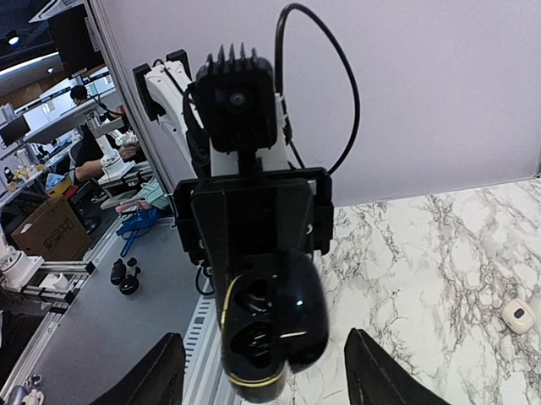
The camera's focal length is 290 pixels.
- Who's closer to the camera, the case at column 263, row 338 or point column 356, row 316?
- The case at column 263, row 338
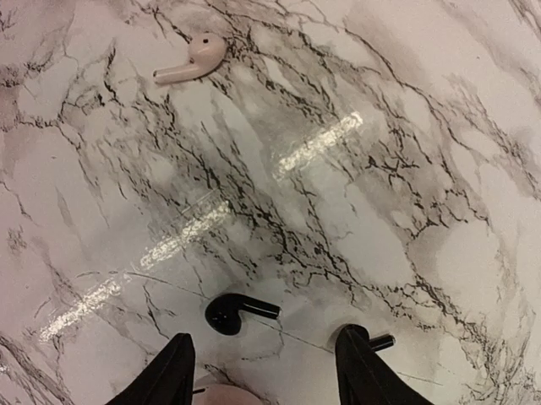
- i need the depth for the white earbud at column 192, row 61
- 111 millimeters
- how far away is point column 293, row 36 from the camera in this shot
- 115 millimeters
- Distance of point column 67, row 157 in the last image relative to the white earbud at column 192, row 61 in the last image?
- 74 millimeters
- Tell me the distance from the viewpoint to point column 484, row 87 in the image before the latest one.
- 481 millimeters
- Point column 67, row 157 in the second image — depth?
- 115 millimeters
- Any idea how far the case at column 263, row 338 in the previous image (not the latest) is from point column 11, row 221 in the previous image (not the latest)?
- 3106 millimeters
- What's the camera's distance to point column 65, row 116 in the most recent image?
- 114 millimeters
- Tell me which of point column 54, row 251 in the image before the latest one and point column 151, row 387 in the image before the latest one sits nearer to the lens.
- Point column 151, row 387 in the image before the latest one
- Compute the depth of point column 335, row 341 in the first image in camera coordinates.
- 373 millimeters
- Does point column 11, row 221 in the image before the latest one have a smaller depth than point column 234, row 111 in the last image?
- No
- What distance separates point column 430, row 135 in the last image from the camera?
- 119 millimeters
